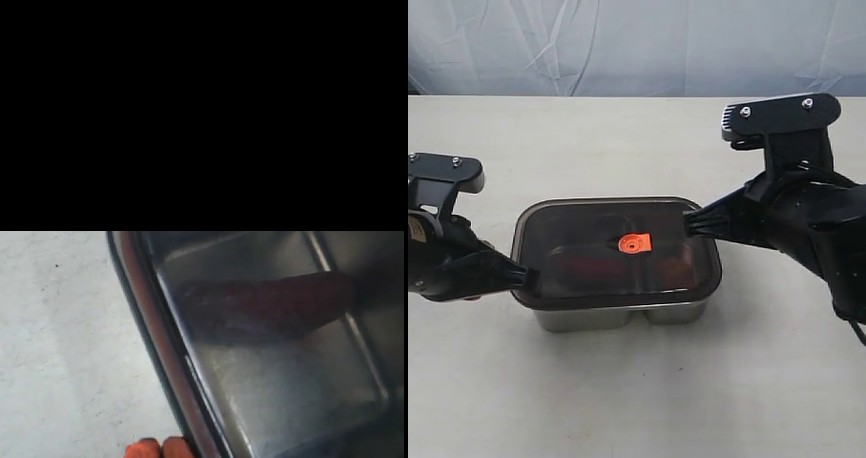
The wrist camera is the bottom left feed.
Sanity check: how long is the sausage @ (264,303) really (cm)?
close to 8.5cm
the sausage @ (264,303), width
I need it in cm.
Best guess: 3.0cm.
